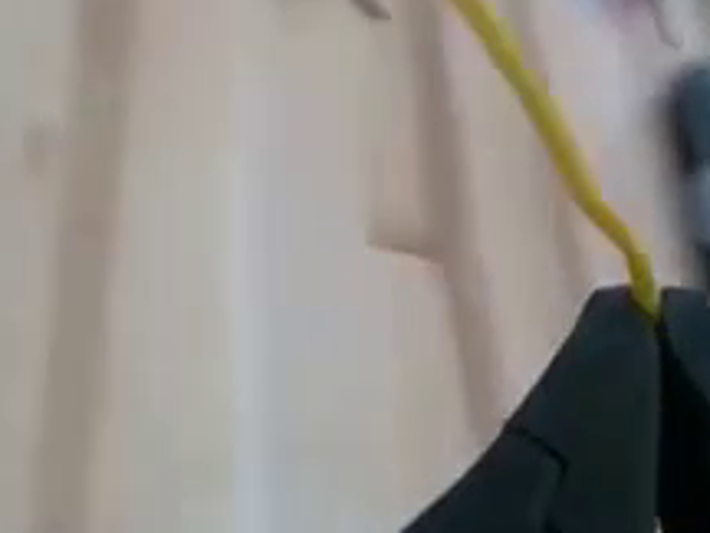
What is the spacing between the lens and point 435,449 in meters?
0.294

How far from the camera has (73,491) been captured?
0.243 m

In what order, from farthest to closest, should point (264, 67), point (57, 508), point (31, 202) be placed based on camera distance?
point (264, 67), point (31, 202), point (57, 508)

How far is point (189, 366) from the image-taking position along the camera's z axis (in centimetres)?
26.9

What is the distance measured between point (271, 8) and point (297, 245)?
8.2 cm

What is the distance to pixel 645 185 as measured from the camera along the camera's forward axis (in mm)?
395

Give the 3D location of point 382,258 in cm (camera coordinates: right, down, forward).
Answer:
(0.9, -0.3, 31.4)

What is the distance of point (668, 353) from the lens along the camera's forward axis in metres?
0.085

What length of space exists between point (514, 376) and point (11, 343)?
5.52 inches

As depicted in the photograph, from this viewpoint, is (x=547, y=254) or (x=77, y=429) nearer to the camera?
(x=77, y=429)

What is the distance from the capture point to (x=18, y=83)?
27.9 cm

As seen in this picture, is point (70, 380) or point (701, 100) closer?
point (70, 380)

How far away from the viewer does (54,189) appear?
0.272m

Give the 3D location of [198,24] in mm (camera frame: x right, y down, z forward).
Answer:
(-45, -71, 318)

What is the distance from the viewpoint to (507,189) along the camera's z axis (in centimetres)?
35.5

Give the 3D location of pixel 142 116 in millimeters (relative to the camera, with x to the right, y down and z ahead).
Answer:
(-55, -40, 294)

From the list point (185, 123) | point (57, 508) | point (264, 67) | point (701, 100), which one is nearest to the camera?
point (57, 508)

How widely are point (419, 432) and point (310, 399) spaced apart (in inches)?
1.29

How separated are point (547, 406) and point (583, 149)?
0.321 m

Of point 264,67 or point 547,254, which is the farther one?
point 547,254

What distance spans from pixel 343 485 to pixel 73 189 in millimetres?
98

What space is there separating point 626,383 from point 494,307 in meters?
0.250

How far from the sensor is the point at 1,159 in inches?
10.57
